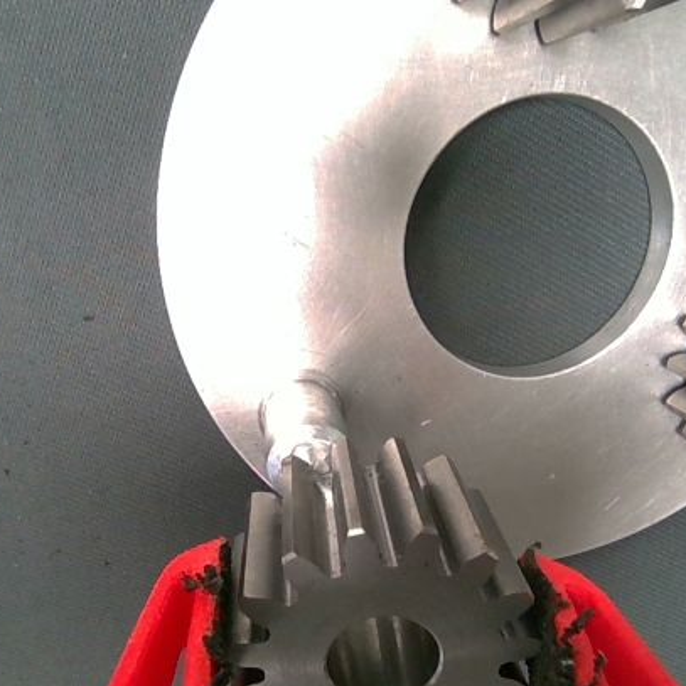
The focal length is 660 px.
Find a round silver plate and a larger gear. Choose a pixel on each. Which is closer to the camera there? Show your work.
Round silver plate: pixel (316, 113), depth ≈ 10.9 cm
Larger gear: pixel (386, 597), depth ≈ 8.0 cm
Depths: 8.0 < 10.9
Closer to the camera: larger gear
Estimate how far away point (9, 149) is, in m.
0.113
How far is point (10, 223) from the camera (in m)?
0.117
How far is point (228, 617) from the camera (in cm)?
8.3
